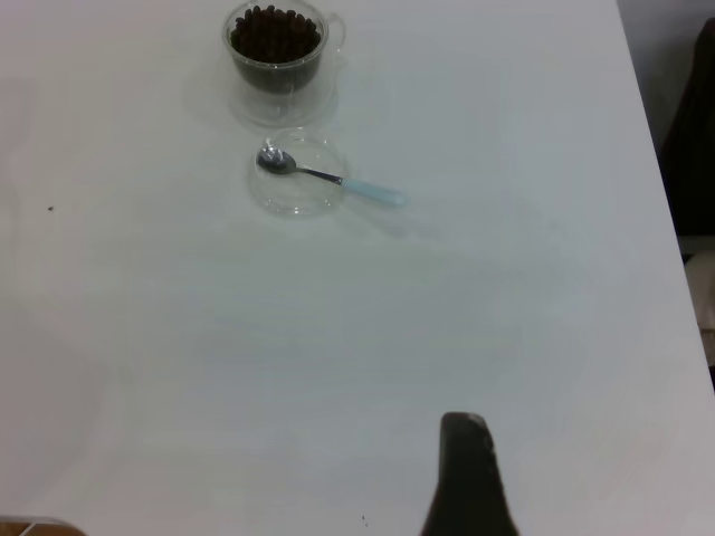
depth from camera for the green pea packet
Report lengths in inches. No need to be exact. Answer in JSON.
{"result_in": null}
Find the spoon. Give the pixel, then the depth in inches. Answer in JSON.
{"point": [335, 180], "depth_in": 23}
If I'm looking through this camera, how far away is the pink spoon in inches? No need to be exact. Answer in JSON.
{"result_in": null}
